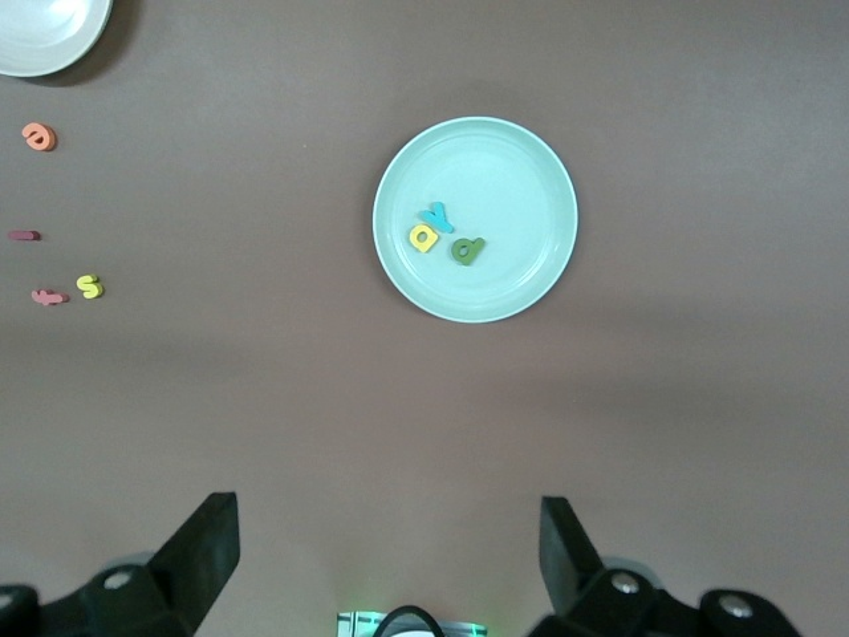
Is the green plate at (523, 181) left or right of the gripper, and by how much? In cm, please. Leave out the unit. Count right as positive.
+11
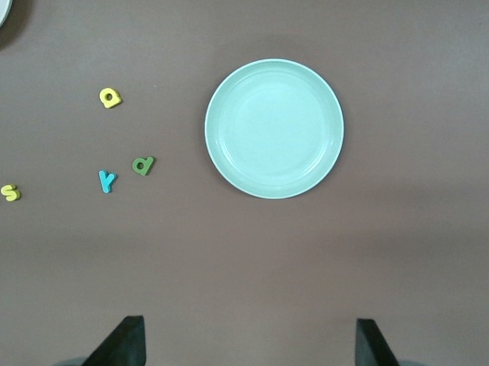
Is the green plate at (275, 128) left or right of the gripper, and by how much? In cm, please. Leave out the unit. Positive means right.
+1
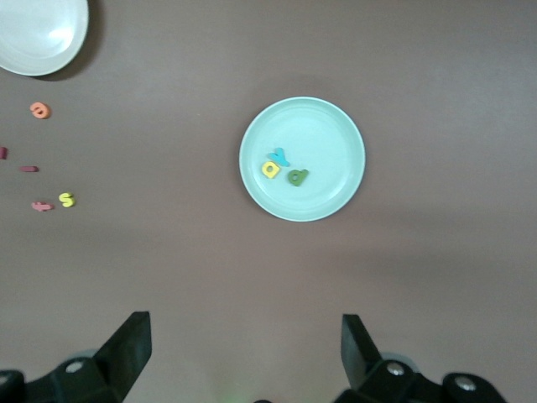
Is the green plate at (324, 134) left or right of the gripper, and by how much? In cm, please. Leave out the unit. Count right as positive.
+10
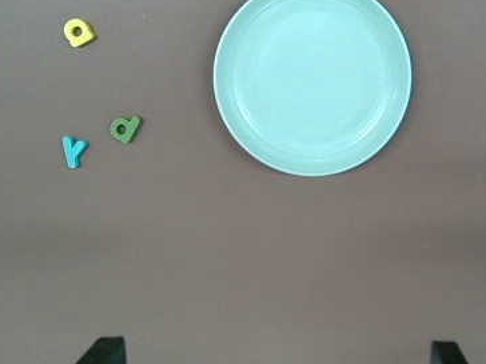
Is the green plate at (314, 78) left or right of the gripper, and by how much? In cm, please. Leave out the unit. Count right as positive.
+1
